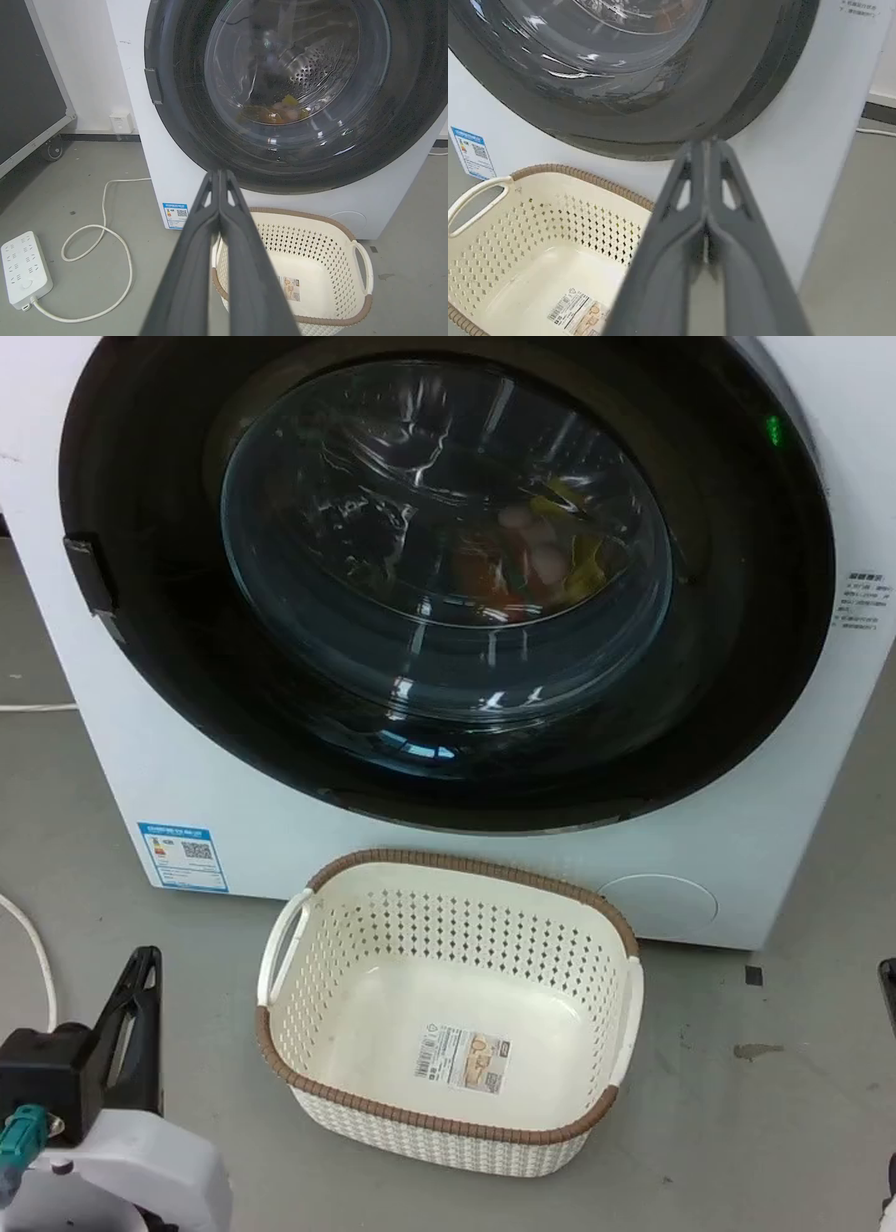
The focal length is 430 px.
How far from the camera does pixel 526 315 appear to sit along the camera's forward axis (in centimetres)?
63.1

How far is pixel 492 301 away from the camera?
64.0cm

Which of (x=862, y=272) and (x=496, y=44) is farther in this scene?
(x=862, y=272)

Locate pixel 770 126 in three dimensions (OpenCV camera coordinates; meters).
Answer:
(0.105, -0.045, 0.454)

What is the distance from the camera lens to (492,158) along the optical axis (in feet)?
2.40

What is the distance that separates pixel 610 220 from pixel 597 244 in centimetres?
6.5

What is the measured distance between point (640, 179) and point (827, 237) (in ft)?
1.17

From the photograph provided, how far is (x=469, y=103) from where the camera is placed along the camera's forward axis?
0.66 metres

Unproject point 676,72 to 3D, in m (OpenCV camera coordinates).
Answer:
(0.004, -0.095, 0.423)

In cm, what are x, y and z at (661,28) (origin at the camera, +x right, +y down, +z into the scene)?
(-1.2, -15.2, 45.9)

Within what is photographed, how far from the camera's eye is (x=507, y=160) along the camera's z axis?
0.71 metres

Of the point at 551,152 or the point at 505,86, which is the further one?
the point at 551,152

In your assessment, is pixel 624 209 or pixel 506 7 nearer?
pixel 506 7

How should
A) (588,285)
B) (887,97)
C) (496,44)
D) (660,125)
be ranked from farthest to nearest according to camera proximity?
(887,97) > (588,285) > (496,44) > (660,125)

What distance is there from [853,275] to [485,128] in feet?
2.05

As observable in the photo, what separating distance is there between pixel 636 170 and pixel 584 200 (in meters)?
0.11

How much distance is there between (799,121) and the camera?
1.424 ft

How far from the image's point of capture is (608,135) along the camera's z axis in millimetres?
500

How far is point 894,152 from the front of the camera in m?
0.90

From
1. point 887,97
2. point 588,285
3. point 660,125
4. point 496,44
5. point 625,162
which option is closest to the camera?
point 660,125

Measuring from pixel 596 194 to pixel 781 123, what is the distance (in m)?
0.30

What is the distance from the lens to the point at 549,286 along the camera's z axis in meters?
0.67

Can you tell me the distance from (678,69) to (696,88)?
2.9cm
